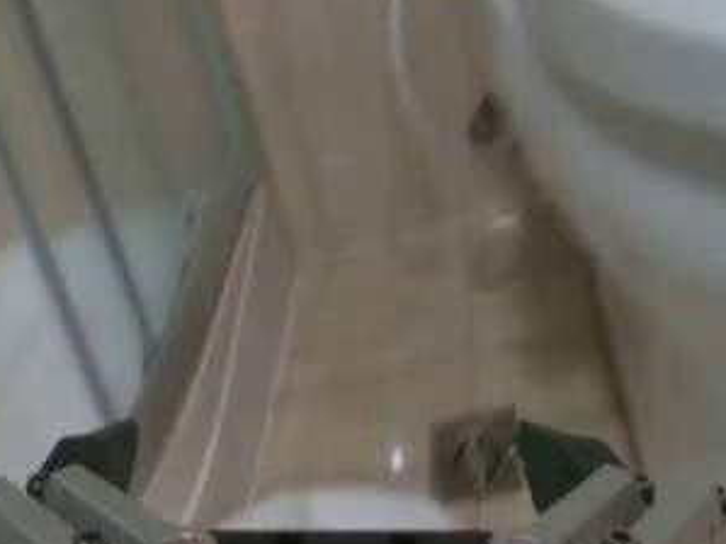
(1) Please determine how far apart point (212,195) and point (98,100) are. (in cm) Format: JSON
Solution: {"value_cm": 19.0}
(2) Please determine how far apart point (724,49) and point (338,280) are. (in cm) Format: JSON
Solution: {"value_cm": 85.9}
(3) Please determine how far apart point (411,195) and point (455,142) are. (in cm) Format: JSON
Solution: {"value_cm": 8.2}
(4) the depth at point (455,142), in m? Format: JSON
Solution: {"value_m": 1.086}
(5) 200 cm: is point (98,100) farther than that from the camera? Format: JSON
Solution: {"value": false}
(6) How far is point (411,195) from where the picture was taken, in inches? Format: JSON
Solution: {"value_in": 43.7}
